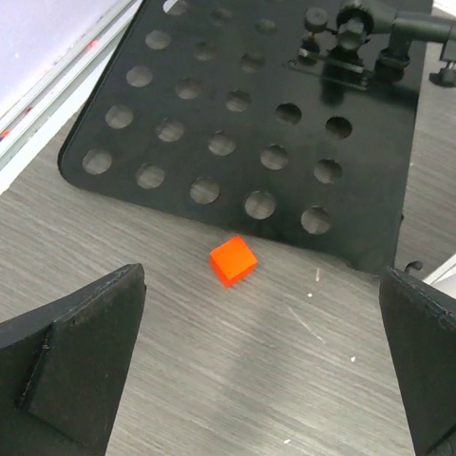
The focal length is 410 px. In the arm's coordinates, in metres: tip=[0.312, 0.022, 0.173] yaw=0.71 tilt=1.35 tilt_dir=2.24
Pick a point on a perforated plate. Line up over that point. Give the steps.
Perforated plate: at (257, 149)
Spot straight below the gripper: (226, 357)
Gap right in the image ≈ 0.015 m
Gap up in the image ≈ 0.152 m
Image right, in the arm's axes = (cos(yaw), sin(yaw)) = (cos(0.71), sin(0.71)) = (0.758, 0.652)
Image up, in the arm's axes = (-sin(yaw), cos(yaw)) = (-0.652, 0.758)
Move = gap right × image right + gap up × image up = 0.015 × (0.758, 0.652) + 0.152 × (-0.652, 0.758) = (-0.088, 0.125) m
Target = tip + move = (0.312, 0.022) + (-0.088, 0.125) = (0.224, 0.147) m
Distance to move = √((-0.088)² + 0.125²) = 0.153 m
Lined up to begin with (within 0.02 m)? 0.153 ≥ 0.02, so no
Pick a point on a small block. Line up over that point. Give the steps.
Small block: at (233, 260)
Spot straight below the gripper: (226, 357)
Gap right in the image ≈ 0.000 m
Gap up in the image ≈ 0.061 m
Image right, in the arm's axes = (cos(yaw), sin(yaw)) = (cos(0.71), sin(0.71)) = (0.758, 0.652)
Image up, in the arm's axes = (-sin(yaw), cos(yaw)) = (-0.652, 0.758)
Move = gap right × image right + gap up × image up = 0.000 × (0.758, 0.652) + 0.061 × (-0.652, 0.758) = (-0.040, 0.046) m
Target = tip + move = (0.312, 0.022) + (-0.040, 0.046) = (0.272, 0.068) m
Distance to move = √((-0.040)² + 0.046²) = 0.061 m
Lined up to begin with (within 0.02 m)? 0.061 ≥ 0.02, so no
